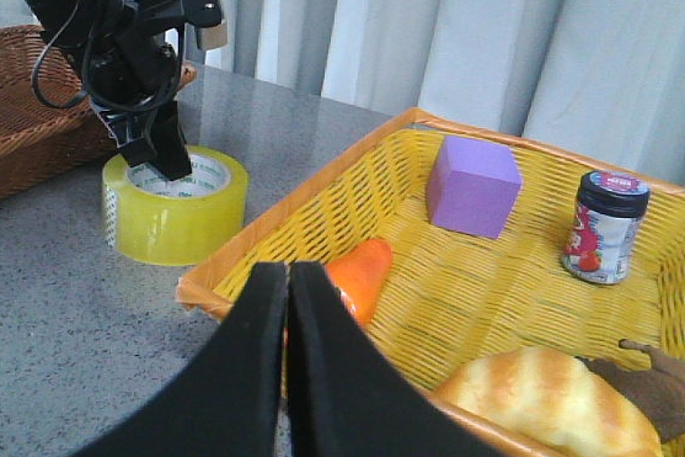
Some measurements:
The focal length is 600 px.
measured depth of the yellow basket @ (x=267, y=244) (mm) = 361
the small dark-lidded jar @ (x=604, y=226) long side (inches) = 3
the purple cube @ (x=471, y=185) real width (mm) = 77
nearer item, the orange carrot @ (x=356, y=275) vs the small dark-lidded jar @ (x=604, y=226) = orange carrot
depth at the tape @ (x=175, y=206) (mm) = 430
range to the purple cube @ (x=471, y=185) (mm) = 493
